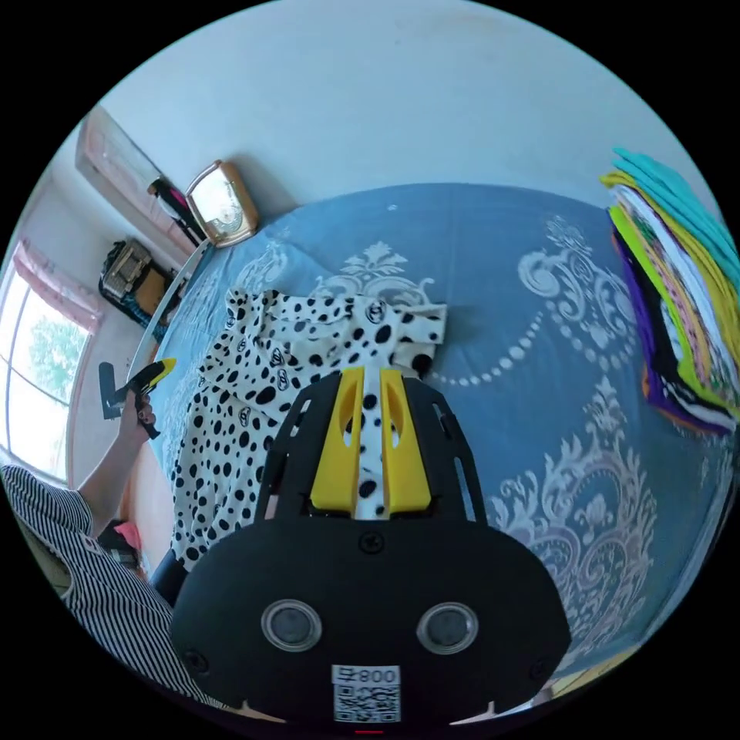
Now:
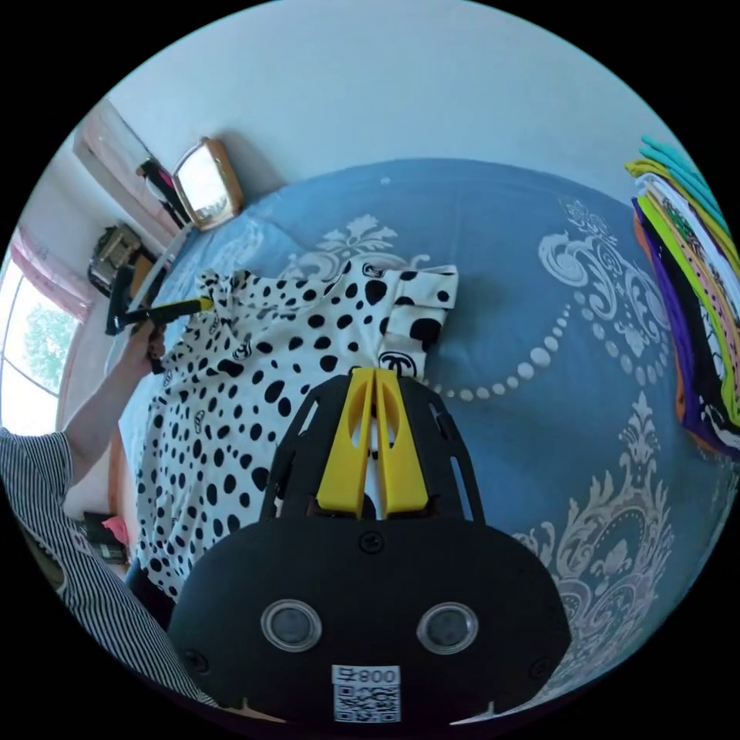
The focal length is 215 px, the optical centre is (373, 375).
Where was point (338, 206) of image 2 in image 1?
[353, 232]
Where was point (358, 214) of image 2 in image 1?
[372, 241]
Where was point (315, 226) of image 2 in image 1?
[336, 251]
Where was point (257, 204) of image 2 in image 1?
[273, 224]
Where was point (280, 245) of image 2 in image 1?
[306, 267]
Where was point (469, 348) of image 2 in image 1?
[464, 349]
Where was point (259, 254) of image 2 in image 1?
[286, 274]
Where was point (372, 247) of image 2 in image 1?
[387, 272]
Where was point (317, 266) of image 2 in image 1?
[343, 287]
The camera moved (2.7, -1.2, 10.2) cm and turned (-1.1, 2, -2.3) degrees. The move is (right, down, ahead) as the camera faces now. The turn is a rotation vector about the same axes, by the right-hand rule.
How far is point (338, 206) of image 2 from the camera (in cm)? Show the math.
Same point in image 1: (353, 232)
Lens distortion: too large to triangulate
Depth ≈ 42.8 cm
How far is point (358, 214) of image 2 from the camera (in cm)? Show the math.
Same point in image 1: (372, 241)
Lens distortion: too large to triangulate
Depth ≈ 39.0 cm
